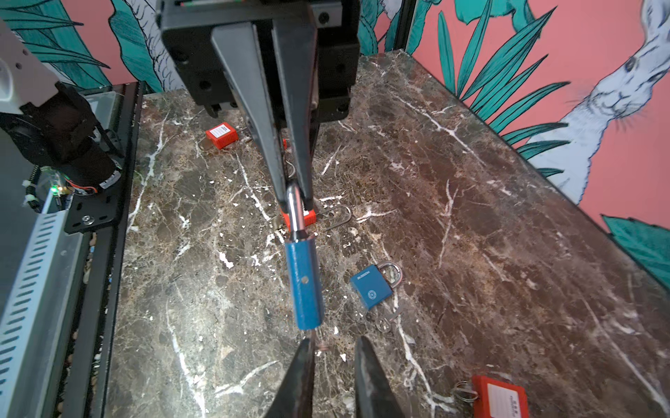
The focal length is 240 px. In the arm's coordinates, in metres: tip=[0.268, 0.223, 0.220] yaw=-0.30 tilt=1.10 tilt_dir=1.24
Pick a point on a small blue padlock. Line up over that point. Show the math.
Small blue padlock: pixel (368, 280)
Spot straight below the gripper: (321, 381)
Gap right in the image ≈ 0.060 m
Gap up in the image ≈ 0.102 m
Image right, in the arm's axes = (cos(yaw), sin(yaw)) = (cos(-0.30), sin(-0.30)) = (0.955, -0.296)
Image up, in the arm's axes = (-sin(yaw), cos(yaw)) = (0.296, 0.955)
Move = gap right × image right + gap up × image up = 0.060 × (0.955, -0.296) + 0.102 × (0.296, 0.955) = (0.087, 0.080) m
Target = tip + move = (0.268, 0.223) + (0.087, 0.080) = (0.355, 0.303) m
Length of the move = √(0.087² + 0.080²) = 0.118 m
Lined up already (within 0.02 m)? 0.118 ≥ 0.02, so no
